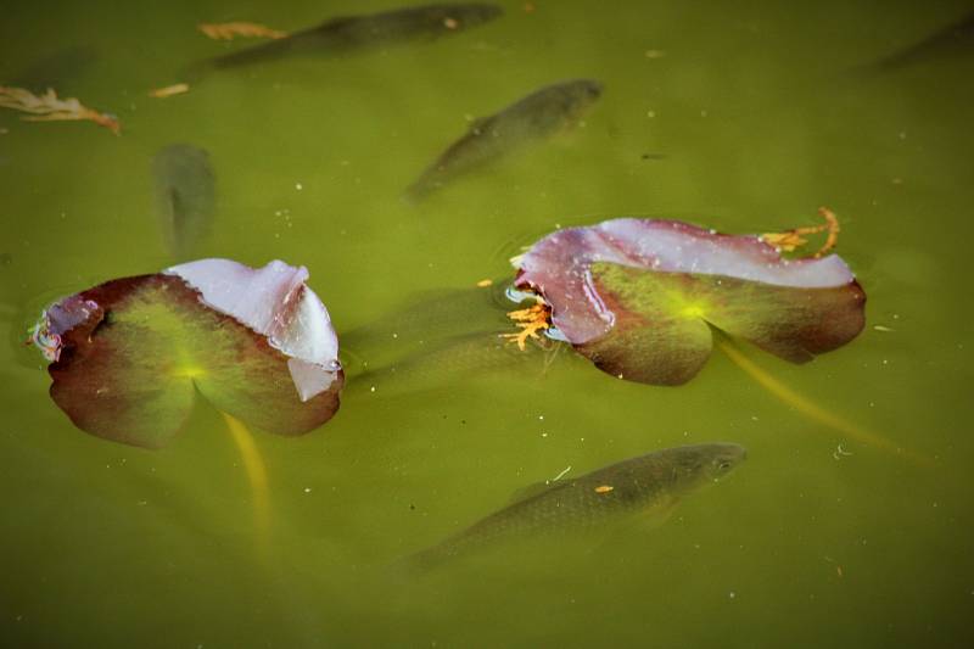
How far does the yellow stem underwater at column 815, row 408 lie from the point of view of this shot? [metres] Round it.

I'd say 0.79 metres.

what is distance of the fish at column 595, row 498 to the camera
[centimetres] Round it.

I'd say 75 centimetres.

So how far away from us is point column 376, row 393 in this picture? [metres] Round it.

That's 0.78 metres.

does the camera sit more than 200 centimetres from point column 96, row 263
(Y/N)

N.

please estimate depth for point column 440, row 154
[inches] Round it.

Estimated at 36 inches.

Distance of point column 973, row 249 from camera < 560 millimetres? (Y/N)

N.

